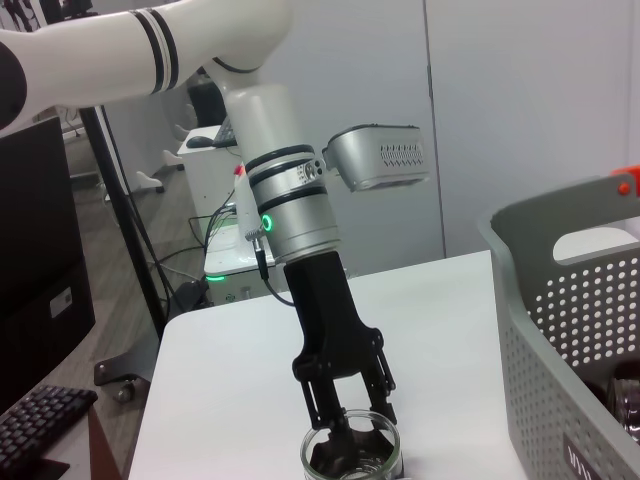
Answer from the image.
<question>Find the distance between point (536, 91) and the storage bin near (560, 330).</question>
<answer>352 millimetres</answer>
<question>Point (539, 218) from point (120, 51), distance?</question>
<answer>312 millimetres</answer>
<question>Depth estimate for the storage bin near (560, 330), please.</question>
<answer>484 millimetres</answer>
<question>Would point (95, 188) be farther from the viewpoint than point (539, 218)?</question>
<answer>yep</answer>
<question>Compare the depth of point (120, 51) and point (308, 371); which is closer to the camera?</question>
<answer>point (120, 51)</answer>
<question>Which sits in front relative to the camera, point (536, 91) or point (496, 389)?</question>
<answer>point (496, 389)</answer>
